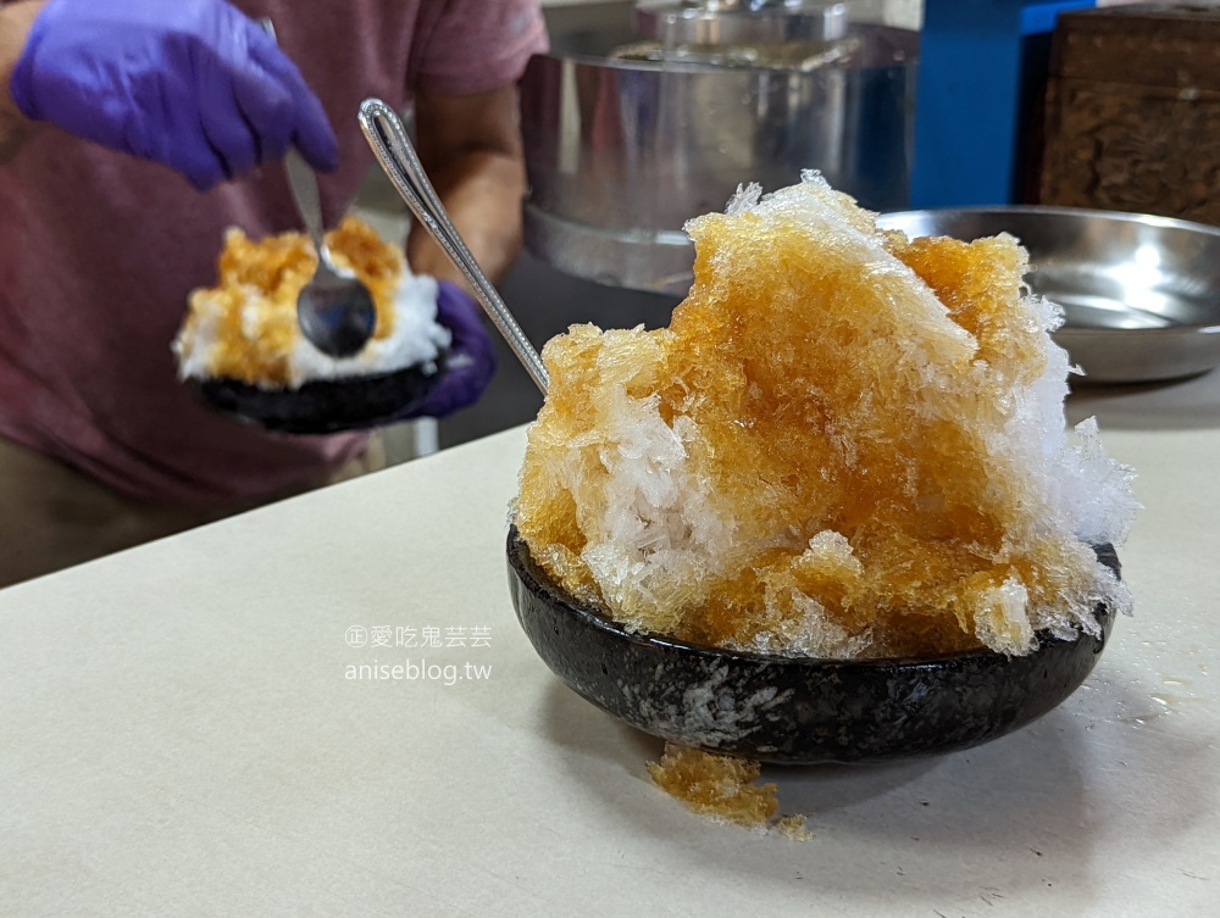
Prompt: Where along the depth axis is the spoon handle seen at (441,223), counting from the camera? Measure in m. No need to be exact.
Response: I'd estimate 0.54 m.

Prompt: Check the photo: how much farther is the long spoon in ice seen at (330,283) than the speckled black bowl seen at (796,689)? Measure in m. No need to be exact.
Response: By about 0.43 m.

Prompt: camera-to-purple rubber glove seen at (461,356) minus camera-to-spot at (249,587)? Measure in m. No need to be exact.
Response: Just about 0.40 m.

